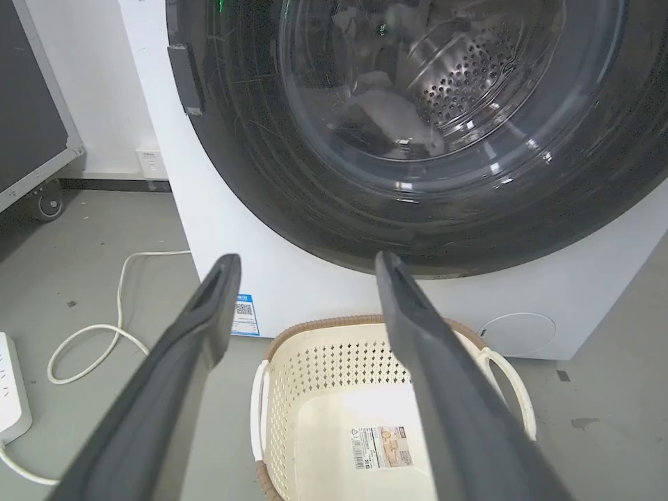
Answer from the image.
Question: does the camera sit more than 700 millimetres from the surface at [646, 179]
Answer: no

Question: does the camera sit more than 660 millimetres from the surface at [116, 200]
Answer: yes

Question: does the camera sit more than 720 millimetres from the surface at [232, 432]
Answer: no

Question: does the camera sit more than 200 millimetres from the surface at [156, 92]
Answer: yes

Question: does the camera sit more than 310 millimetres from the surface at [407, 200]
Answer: yes

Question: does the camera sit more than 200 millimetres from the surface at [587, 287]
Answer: yes

